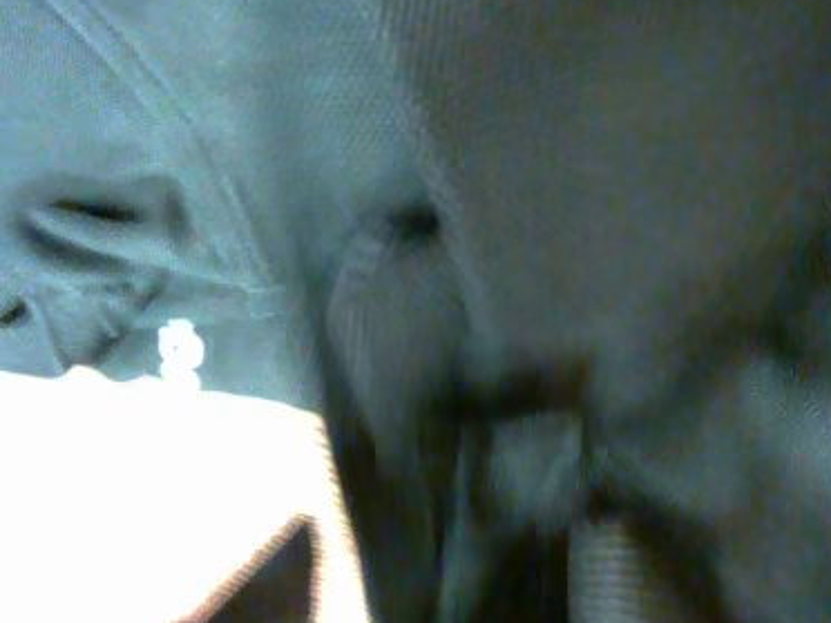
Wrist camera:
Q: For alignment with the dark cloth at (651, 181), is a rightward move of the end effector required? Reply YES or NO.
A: YES.
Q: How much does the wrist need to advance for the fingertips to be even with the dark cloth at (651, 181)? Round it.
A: 5 cm.
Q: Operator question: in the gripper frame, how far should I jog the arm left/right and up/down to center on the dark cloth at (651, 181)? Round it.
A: Right 3 cm / up 4 cm.
